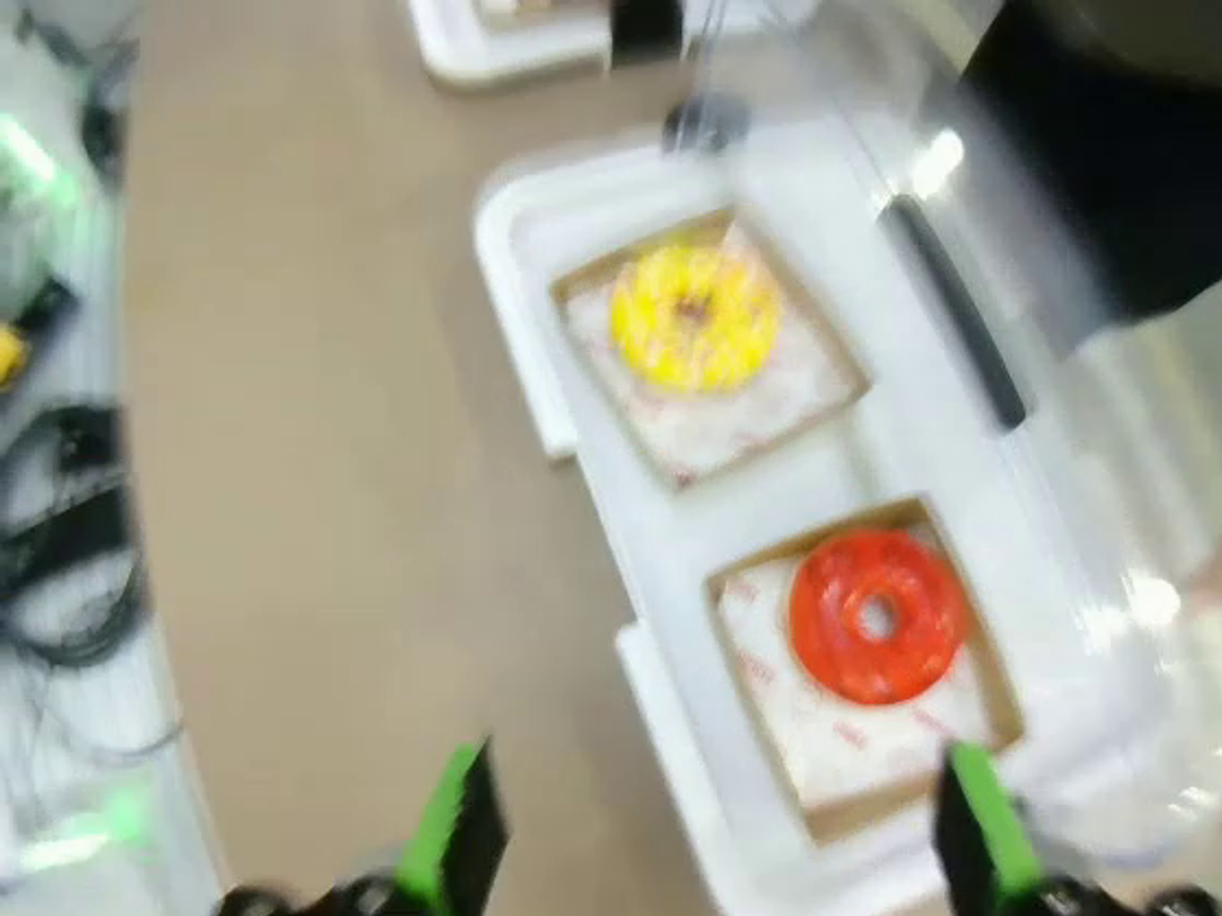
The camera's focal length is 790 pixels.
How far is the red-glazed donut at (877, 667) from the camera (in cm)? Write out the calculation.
Real size ≈ 8.8 cm
Edge pixels: (877, 532), (877, 705)
Apparent size = 705 − 532 = 173 px
Depth = focal length × real size / apparent size = 790 × 8.8 / 173 = 40.2 cm
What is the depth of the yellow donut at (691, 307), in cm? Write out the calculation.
Real size ≈ 9.2 cm
Edge pixels: (613, 318), (777, 318)
Apparent size = 777 − 613 = 164 px
Depth = focal length × real size / apparent size = 790 × 9.2 / 164 = 44.3 cm
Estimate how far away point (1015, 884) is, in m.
0.09
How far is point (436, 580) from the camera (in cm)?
40.7
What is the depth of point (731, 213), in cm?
44.5
